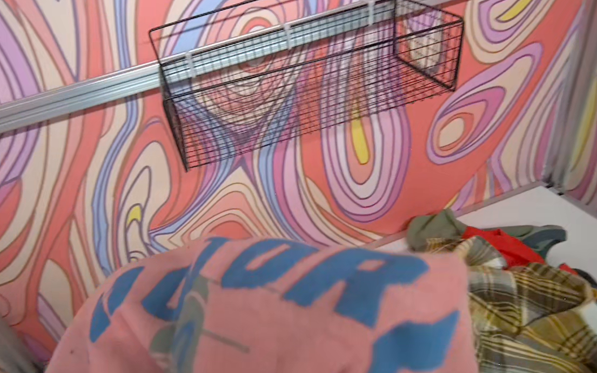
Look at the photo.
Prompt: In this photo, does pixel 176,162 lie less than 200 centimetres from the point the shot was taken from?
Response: Yes

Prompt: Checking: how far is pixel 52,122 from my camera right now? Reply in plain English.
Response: Roughly 51.2 centimetres.

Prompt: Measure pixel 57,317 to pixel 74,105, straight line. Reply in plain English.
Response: Looks like 41.6 centimetres.

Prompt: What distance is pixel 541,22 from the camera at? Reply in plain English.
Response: That's 73.8 centimetres.

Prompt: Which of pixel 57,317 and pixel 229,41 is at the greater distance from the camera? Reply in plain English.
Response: Farther: pixel 57,317

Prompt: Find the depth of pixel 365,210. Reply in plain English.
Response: Roughly 80.7 centimetres from the viewpoint.

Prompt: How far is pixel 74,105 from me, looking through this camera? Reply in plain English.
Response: Pixel 74,105 sits about 50.2 centimetres away.

